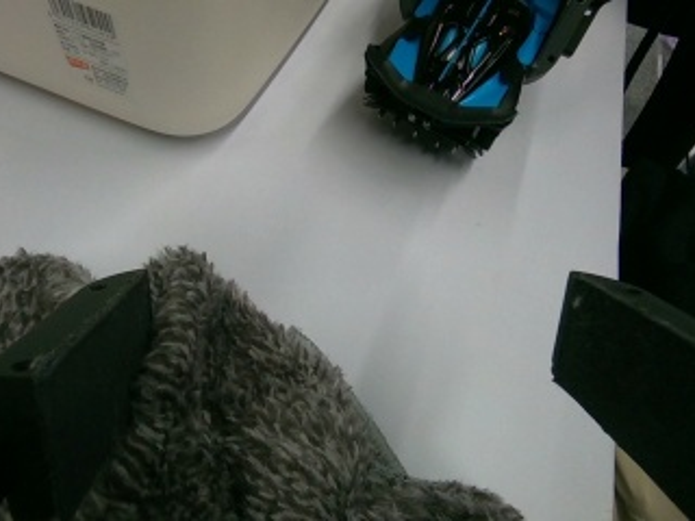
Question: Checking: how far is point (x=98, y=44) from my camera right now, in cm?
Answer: The camera is 16.5 cm from point (x=98, y=44).

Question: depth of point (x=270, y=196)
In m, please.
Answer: Around 0.210 m.

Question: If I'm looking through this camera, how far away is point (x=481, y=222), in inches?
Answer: Its depth is about 8.8 in.

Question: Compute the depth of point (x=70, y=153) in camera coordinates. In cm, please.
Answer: It's 20.0 cm away.

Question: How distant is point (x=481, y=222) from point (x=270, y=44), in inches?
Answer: Looks like 5.1 in.

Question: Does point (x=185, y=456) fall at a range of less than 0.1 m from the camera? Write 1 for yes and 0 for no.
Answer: 1

